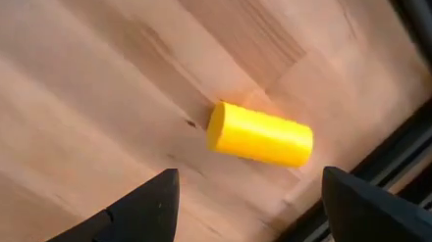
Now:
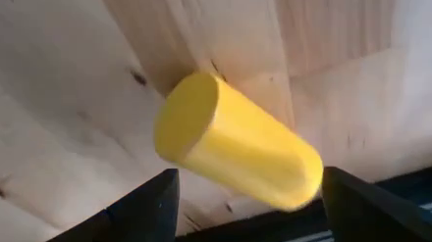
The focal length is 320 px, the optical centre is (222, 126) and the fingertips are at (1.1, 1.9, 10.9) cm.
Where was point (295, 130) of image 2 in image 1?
[288, 119]
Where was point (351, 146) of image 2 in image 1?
[337, 118]
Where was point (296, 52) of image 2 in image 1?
[257, 76]
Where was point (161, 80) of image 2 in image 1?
[202, 120]
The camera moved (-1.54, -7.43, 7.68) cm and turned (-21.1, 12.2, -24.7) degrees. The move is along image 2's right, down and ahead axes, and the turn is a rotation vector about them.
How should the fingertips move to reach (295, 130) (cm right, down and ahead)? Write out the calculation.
Same point in image 1: (288, 119)
Lens distortion: small
With the camera's turn undone = (288, 119) rotated by (21.1, -12.2, 24.7) degrees = (245, 15)
Disparity in y = 15 - 130 = -115 px
Pixels from centre = 15 - 126 = -111 px
Depth = (focal length × move down - pixels from centre × move ahead) / disparity = (320 × (-7.43) - (-111) × 7.68) / (-115) = (-2377.6 - (-852.48)) / (-115) = -1525.12 / (-115) = 13.3 cm
Right of the camera = (x - centre x) × depth / focal length = (295 - 222) × 13.3 / 320 = 3.0 cm
Down from the camera = (y - centre y) × depth / focal length = (130 - 126) × 13.3 / 320 = 0.2 cm
From the fingertips = (right, down, depth) - fingertips = (3.0, 0.2, 13.3) - (1.1, 1.9, 10.9) = (1.9, -1.7, 2.4) cm
Between the fingers? no
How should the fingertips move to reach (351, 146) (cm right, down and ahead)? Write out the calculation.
Same point in image 1: (337, 118)
Lens distortion: small
With the camera's turn undone = (337, 118) rotated by (21.1, -12.2, 24.7) degrees = (288, 37)
Disparity in y = 37 - 146 = -109 px
Pixels from centre = 37 - 126 = -89 px
Depth = (focal length × move down - pixels from centre × move ahead) / disparity = (320 × (-7.43) - (-89) × 7.68) / (-109) = (-2377.6 - (-683.52)) / (-109) = -1694.08 / (-109) = 15.5 cm
Right of the camera = (x - centre x) × depth / focal length = (351 - 222) × 15.5 / 320 = 6.2 cm
Down from the camera = (y - centre y) × depth / focal length = (146 - 126) × 15.5 / 320 = 1.0 cm
From the fingertips = (right, down, depth) - fingertips = (6.2, 1.0, 15.5) - (1.1, 1.9, 10.9) = (5.1, -0.9, 4.6) cm
Between the fingers? no
